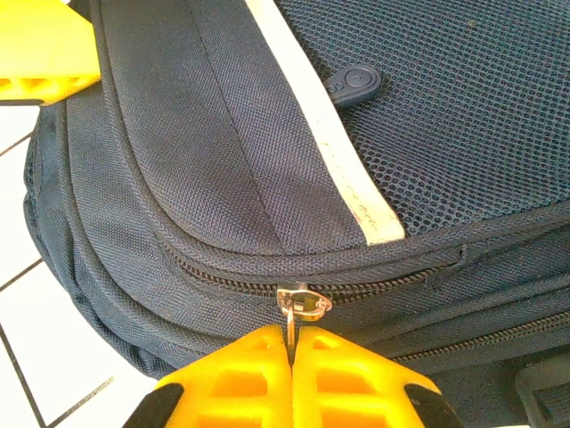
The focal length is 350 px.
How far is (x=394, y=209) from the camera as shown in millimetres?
87

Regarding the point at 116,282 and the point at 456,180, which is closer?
the point at 456,180

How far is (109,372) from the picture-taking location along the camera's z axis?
8.57 inches

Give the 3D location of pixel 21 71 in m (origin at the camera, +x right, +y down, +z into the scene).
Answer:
(-0.094, -0.052, 0.125)

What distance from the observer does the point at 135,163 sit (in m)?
0.104

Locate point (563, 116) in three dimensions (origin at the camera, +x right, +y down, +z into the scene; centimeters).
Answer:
(7.5, -2.7, 9.3)

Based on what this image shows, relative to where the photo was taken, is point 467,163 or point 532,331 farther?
point 532,331

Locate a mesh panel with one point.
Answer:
(463,107)

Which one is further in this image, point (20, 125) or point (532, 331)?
point (20, 125)

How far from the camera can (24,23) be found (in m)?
0.130

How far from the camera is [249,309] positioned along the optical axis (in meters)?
0.098

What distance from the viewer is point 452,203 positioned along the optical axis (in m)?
0.086

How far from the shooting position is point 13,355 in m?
0.228

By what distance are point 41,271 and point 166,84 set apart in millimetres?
198

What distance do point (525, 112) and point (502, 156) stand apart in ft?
0.054

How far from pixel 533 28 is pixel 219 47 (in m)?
0.099

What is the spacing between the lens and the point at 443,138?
95mm

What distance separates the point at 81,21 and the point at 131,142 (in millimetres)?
69
